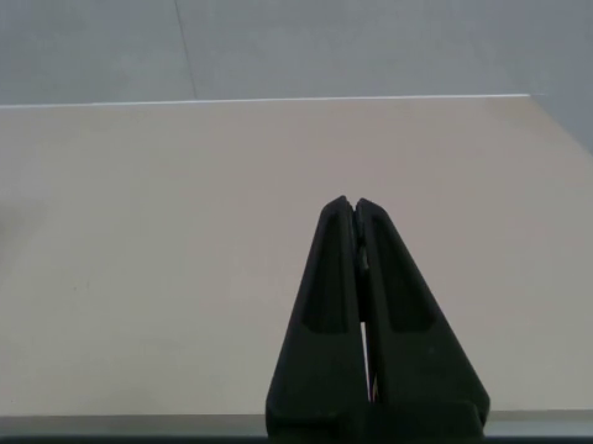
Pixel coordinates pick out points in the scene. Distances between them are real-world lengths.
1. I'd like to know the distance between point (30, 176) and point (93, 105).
19.6 cm
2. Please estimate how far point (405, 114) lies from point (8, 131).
58.9 cm
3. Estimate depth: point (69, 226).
45.0 cm
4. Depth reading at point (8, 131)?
62.6 cm
